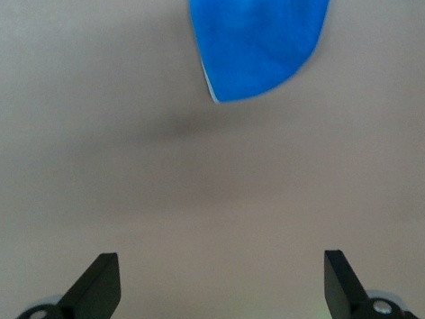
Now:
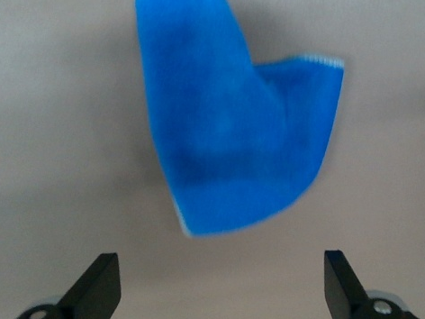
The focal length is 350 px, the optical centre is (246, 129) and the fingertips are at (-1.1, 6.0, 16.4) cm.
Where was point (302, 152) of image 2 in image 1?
[303, 32]
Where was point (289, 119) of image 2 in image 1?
[294, 4]
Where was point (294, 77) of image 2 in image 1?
out of view
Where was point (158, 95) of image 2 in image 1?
out of view
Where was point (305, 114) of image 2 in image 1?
out of view
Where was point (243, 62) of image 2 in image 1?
out of view
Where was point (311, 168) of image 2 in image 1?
[309, 45]
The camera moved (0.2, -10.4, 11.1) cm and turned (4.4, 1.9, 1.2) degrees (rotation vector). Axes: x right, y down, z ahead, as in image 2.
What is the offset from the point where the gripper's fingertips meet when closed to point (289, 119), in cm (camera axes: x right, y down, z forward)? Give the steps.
In image 1: (294, 4)
Lens distortion: small
Corrected for the turn = (294, 4) rotated by (-4.4, -1.9, -1.2) degrees = (279, 33)
Disparity in y = 33 - 119 = -86 px
Pixels from centre = 33 - 129 = -96 px
Depth = (focal length * move down - pixels from centre * move ahead) / disparity = (350 * (-10.4) - (-96) * 11.1) / (-86) = (-3640 - (-1065.6)) / (-86) = -2574.4 / (-86) = 29.9 cm
Right of the camera = (x - centre x) * depth / focal length = (289 - 246) * 29.9 / 350 = 3.7 cm
Down from the camera = (y - centre y) * depth / focal length = (119 - 129) * 29.9 / 350 = -0.9 cm
Offset = (right, down, depth) - fingertips = (3.7, -0.9, 29.9) - (-1.1, 6.0, 16.4) = (4.8, -6.9, 13.5) cm
Between the fingers? no
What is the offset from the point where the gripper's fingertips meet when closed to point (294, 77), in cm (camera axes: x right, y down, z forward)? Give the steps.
In image 1: out of view, so can't triangulate
Estimated depth ≈ 28.6 cm
Right of the camera = (x - centre x) * depth / focal length = (294 - 246) * 28.6 / 350 = 3.9 cm
Down from the camera = (y - centre y) * depth / focal length = (77 - 129) * 28.6 / 350 = -4.2 cm
Offset = (right, down, depth) - fingertips = (3.9, -4.2, 28.6) - (-1.1, 6.0, 16.4) = (5.0, -10.2, 12.2) cm
Between the fingers? no
